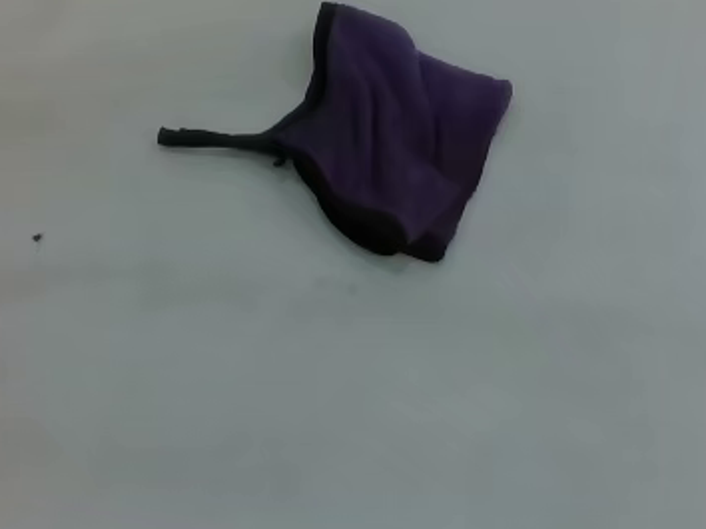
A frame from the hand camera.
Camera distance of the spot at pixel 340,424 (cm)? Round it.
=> 53
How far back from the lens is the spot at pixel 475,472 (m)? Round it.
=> 0.52
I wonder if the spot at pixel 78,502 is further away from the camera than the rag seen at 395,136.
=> Nope
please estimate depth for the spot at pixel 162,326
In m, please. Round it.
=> 0.56
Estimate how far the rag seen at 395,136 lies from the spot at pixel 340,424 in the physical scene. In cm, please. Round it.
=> 16
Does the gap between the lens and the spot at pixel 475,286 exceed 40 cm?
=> Yep
